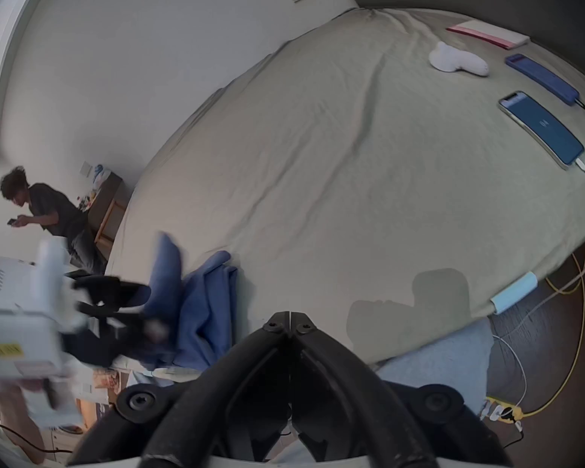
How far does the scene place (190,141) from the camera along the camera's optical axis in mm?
881

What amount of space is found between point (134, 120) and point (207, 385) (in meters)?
1.810

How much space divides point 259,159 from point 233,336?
1.126ft

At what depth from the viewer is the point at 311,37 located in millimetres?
778

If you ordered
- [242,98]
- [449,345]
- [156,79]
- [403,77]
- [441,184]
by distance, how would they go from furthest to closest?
[156,79]
[242,98]
[403,77]
[441,184]
[449,345]

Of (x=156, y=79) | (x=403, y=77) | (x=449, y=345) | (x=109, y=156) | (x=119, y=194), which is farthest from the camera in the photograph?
(x=119, y=194)

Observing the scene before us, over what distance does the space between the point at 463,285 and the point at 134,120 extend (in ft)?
6.182

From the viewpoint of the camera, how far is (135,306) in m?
0.200

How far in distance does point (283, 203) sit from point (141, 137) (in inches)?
64.93

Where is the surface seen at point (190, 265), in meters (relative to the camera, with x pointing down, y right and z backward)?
(0.066, -0.206, -0.400)

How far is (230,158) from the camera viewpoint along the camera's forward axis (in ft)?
1.702

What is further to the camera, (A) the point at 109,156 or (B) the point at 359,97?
(A) the point at 109,156

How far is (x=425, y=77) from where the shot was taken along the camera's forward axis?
28.0cm

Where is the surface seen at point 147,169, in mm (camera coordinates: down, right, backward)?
(-470, -1090, -1324)

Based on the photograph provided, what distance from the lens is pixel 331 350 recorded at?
7.4 cm

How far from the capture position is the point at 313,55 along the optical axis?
1.973ft

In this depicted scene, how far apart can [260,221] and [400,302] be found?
0.238 metres

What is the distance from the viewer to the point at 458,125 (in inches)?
8.44

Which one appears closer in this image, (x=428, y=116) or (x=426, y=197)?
(x=426, y=197)

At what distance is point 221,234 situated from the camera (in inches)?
15.20

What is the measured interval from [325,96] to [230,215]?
336 millimetres

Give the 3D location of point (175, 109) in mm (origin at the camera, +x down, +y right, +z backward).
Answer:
(-869, -824, -1196)

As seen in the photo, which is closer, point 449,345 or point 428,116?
point 449,345
